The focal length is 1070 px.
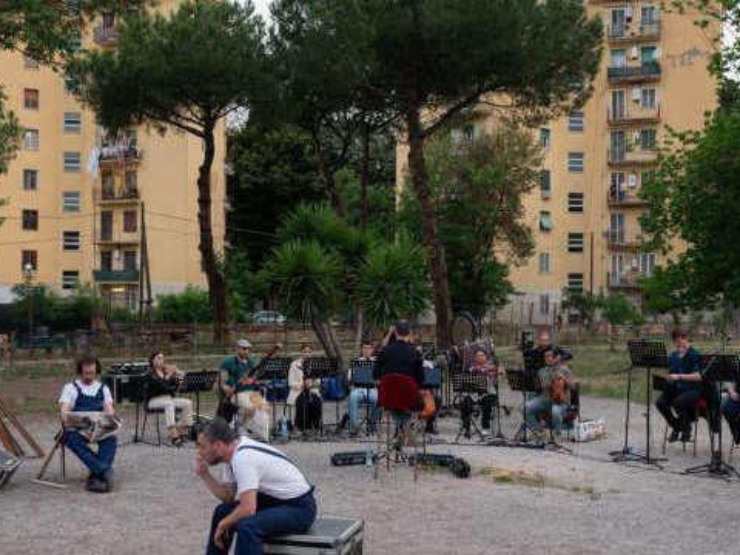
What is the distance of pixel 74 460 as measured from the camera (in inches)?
542

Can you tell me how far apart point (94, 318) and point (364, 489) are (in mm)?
38556

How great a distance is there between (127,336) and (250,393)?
26.3 metres

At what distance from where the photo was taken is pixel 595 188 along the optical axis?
66.6 m

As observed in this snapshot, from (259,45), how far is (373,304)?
1777 cm

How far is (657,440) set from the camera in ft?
52.3

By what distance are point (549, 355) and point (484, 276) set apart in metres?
36.2

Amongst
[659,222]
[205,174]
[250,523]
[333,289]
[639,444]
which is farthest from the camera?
[205,174]

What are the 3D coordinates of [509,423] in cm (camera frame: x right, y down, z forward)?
(242, 253, 1862)

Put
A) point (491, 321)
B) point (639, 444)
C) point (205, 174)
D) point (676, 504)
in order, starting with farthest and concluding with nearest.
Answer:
point (491, 321) → point (205, 174) → point (639, 444) → point (676, 504)

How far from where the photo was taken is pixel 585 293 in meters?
62.5

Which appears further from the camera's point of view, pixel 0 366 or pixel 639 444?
pixel 0 366

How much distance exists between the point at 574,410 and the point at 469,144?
35.5 meters

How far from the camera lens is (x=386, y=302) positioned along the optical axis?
70.3ft

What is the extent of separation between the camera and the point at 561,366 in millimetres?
15617

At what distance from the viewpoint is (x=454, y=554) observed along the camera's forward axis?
8561mm

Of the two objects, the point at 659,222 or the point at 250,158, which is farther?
the point at 250,158

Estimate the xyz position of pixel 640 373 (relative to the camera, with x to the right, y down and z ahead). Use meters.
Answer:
(8.03, 2.86, 31.87)

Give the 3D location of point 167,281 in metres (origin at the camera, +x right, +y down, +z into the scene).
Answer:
(-12.10, 0.23, 64.16)

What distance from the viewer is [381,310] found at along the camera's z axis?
70.2ft

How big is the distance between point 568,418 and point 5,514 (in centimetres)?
852

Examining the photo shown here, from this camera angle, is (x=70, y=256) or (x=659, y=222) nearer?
(x=659, y=222)

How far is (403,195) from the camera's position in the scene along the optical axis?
53.0 meters
